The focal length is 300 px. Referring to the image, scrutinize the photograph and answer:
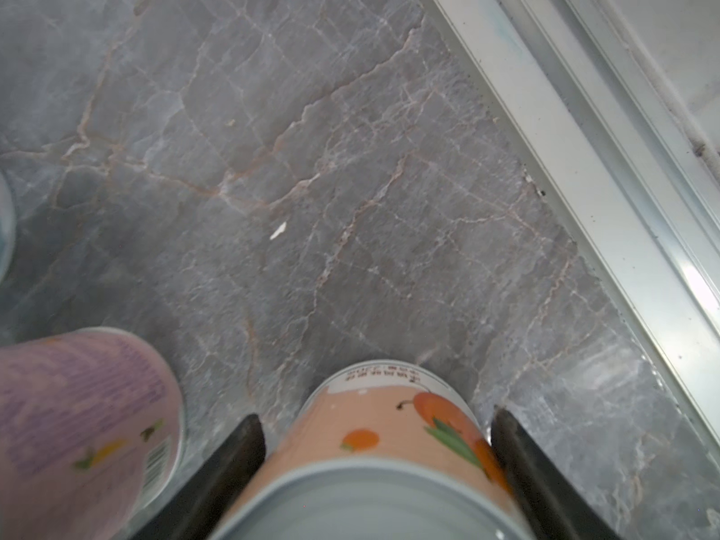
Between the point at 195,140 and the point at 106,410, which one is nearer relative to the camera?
the point at 106,410

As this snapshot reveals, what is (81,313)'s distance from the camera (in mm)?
138

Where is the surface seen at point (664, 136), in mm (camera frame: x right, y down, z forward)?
(151, -62, 141)

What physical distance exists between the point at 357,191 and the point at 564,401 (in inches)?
4.23

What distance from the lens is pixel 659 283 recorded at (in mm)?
121

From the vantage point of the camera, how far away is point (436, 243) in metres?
0.116

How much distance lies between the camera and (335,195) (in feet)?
0.397

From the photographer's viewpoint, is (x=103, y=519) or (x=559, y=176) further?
(x=559, y=176)

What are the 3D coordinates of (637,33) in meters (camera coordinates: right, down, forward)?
(0.138, -0.110, 0.140)

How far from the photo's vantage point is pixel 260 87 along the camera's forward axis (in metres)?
0.124

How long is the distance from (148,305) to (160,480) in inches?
2.53

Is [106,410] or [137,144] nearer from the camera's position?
[106,410]

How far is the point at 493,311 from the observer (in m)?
0.114

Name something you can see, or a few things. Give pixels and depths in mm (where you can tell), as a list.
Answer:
- orange can (380,434)
- aluminium rail (632,234): 122 mm
- pink can (62,411): 97 mm

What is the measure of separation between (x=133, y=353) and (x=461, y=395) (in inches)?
5.05

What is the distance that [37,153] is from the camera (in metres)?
0.139

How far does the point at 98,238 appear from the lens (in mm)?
136

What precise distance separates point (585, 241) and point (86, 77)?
8.78 inches
